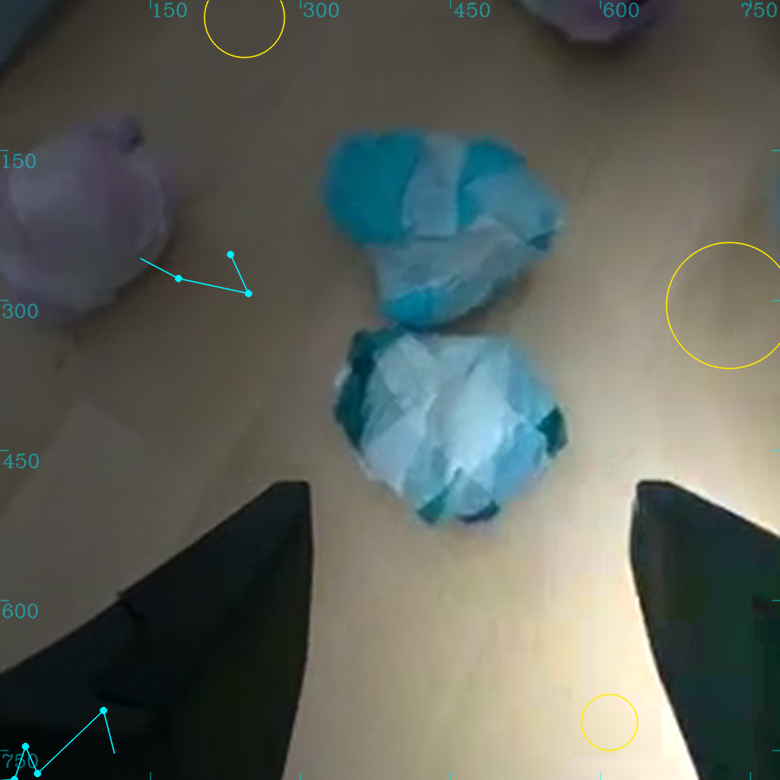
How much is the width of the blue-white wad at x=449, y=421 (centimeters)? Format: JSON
{"estimate_cm": 5.3}
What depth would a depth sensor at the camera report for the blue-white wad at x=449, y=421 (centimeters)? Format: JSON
{"estimate_cm": 21.1}
